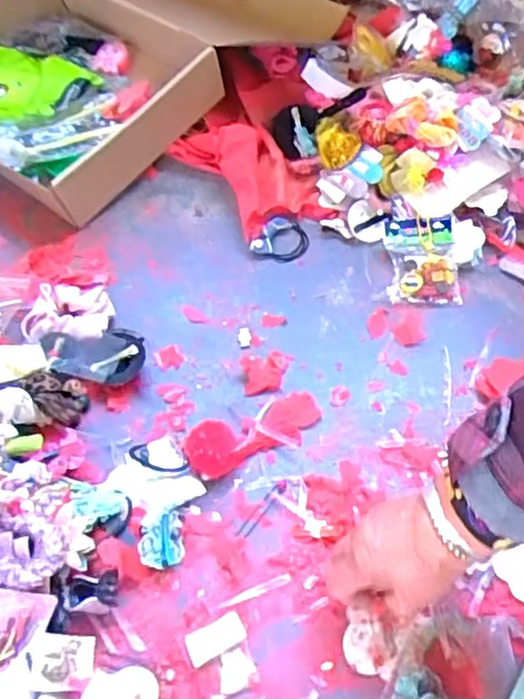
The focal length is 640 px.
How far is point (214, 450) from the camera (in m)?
0.551
